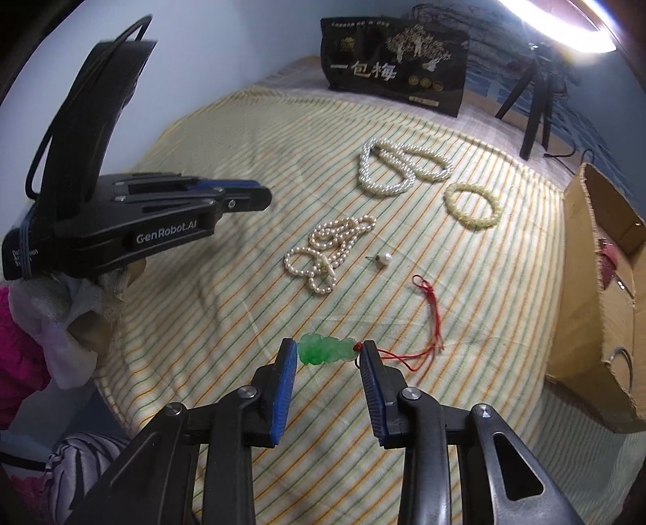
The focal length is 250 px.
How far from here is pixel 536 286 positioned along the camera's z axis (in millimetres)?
151

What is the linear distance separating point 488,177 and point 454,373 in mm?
210

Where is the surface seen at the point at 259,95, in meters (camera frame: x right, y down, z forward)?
(-0.120, -0.342, 0.353)

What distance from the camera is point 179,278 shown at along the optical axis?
0.633 feet

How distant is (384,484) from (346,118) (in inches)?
14.80

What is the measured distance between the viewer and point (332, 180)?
223 millimetres

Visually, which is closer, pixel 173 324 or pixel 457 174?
pixel 173 324

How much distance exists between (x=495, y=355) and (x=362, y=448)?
0.107 meters

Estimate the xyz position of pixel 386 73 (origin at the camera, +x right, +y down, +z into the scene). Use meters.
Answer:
(0.097, -0.323, 0.280)

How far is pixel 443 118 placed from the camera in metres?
0.280

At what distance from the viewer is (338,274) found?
178 millimetres

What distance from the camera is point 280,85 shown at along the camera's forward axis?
15.17 inches

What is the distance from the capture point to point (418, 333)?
15.1 cm

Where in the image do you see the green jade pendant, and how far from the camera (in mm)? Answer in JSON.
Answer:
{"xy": [325, 349], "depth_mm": 123}

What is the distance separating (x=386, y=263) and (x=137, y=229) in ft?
0.502

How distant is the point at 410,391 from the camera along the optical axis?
3.10 inches

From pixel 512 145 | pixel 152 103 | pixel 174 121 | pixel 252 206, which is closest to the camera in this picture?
pixel 252 206

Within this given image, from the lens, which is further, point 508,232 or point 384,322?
point 508,232
